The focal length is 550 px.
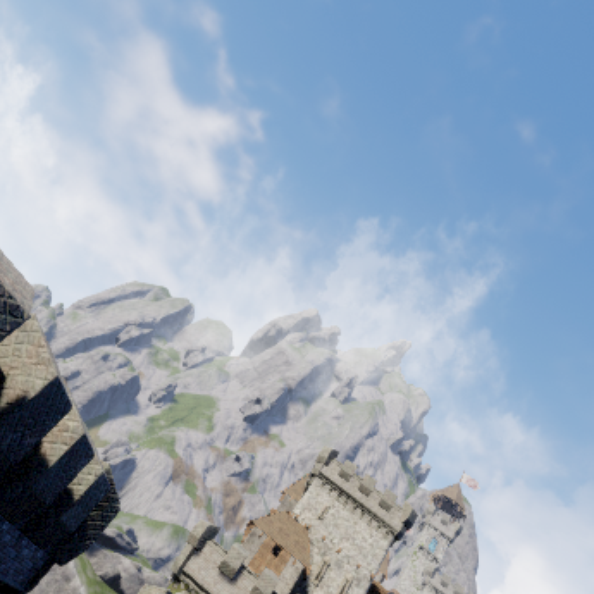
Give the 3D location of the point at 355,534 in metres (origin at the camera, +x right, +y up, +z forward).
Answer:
(6.27, -23.54, 60.19)

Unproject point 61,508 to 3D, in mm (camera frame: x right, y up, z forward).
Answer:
(-5027, -4396, 12865)

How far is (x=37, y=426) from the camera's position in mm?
9476

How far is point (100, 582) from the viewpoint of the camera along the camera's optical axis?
83208mm

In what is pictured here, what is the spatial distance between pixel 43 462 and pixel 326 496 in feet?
178

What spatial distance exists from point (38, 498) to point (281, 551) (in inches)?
1953

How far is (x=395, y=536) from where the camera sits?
2380 inches

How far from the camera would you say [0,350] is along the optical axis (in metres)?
9.19

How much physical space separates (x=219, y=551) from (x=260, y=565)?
11159 mm

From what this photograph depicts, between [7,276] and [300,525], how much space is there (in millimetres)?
56706

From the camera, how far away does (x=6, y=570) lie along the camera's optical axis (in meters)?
13.3

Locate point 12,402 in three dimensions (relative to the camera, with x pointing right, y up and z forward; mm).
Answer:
(-4246, -1477, 8791)

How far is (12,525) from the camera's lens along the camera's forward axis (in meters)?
12.2

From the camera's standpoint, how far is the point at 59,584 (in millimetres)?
79266

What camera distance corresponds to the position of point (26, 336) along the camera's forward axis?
30.7ft

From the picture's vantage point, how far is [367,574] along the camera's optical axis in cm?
5847
